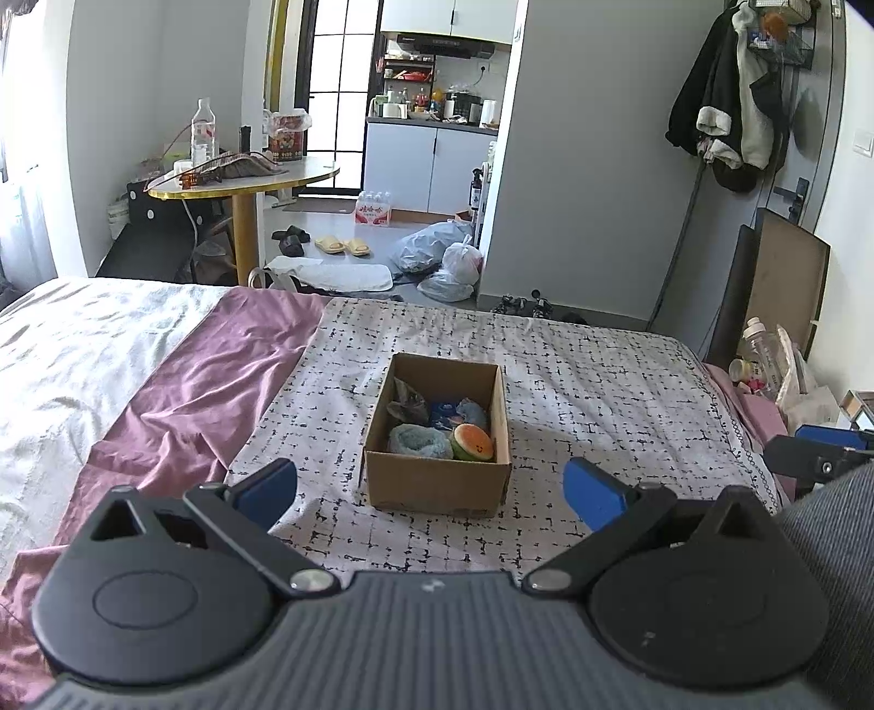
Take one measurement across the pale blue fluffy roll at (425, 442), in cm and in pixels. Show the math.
Actual span ≈ 7.3 cm
Endpoints: (388, 438), (451, 445)
Apparent span = √((451 - 388)² + (445 - 438)²) = 63 px
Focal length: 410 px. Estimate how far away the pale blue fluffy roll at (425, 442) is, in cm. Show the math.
Depth = focal length · actual span / apparent span = 410 · 7.3 / 63 = 47.5 cm
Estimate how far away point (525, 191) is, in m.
1.586
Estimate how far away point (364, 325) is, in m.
0.814
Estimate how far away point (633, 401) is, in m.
0.703
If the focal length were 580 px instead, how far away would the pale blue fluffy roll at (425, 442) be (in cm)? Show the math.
Depth = focal length · actual span / apparent span = 580 · 7.3 / 63 = 67.2 cm
